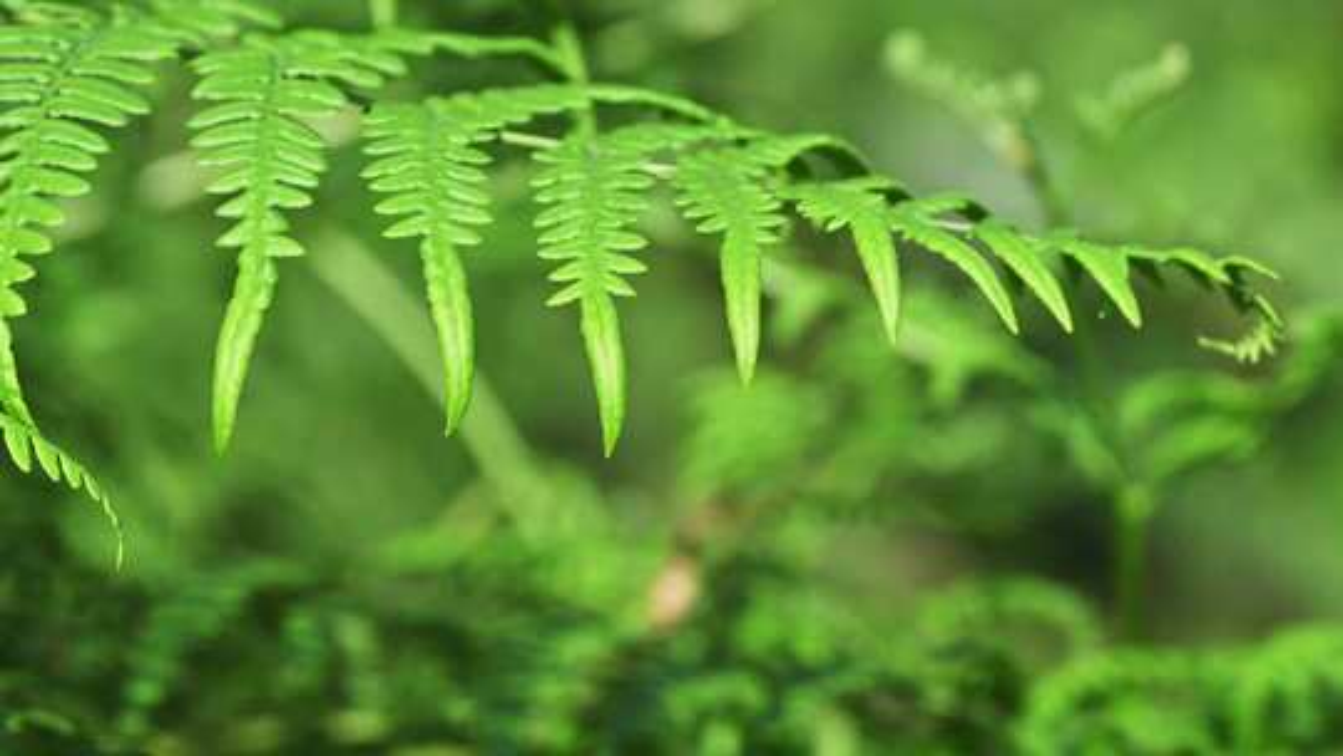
The true width of the fern leaflet near column 267, row 167 is 1.9cm.
The span of the fern leaflet near column 267, row 167 along its longest direction is 6.0cm.
From the look of it, the fern leaflet near column 267, row 167 is 41.1cm from the camera.
